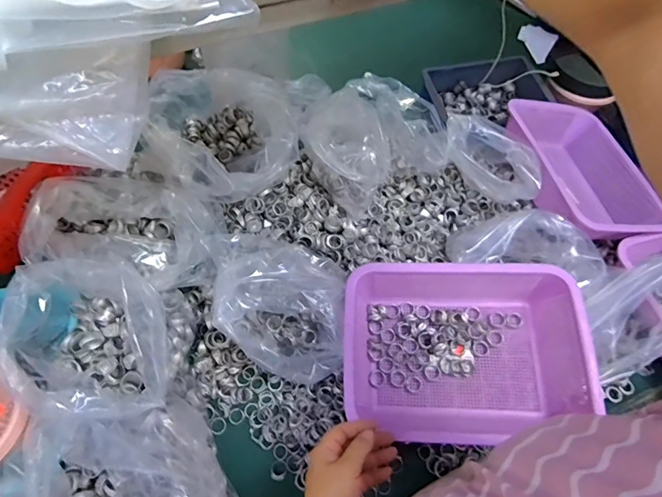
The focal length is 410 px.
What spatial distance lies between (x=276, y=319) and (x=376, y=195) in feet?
0.918

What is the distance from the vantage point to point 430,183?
2.537 ft

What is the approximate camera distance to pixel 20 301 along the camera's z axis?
0.480m

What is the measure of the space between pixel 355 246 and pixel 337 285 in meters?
0.101

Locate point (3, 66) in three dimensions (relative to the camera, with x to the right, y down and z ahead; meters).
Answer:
(-0.201, -0.111, 0.246)

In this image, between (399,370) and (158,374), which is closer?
(158,374)

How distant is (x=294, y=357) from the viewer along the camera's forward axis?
0.641 metres

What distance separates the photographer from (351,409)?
505 millimetres

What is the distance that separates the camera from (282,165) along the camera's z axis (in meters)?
0.657

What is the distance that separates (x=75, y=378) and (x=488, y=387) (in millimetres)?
546

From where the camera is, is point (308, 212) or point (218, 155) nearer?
point (308, 212)

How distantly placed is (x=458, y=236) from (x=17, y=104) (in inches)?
23.09

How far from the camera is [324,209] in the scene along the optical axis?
0.682 m

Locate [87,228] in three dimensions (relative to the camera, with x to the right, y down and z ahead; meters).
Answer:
(-0.384, -0.032, 0.636)

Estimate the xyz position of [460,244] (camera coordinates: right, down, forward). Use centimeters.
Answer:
(20.7, -0.7, 66.1)

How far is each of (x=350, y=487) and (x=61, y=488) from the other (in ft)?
1.133

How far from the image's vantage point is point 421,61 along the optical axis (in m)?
0.955

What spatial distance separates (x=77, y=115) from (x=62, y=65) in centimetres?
3.2

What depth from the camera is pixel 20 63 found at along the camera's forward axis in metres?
0.251

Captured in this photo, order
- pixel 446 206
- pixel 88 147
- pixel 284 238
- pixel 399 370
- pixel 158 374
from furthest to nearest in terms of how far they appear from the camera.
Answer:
pixel 446 206
pixel 284 238
pixel 399 370
pixel 158 374
pixel 88 147

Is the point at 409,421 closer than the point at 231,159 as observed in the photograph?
Yes

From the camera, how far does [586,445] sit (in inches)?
9.95

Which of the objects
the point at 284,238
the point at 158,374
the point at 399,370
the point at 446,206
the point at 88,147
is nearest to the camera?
the point at 88,147
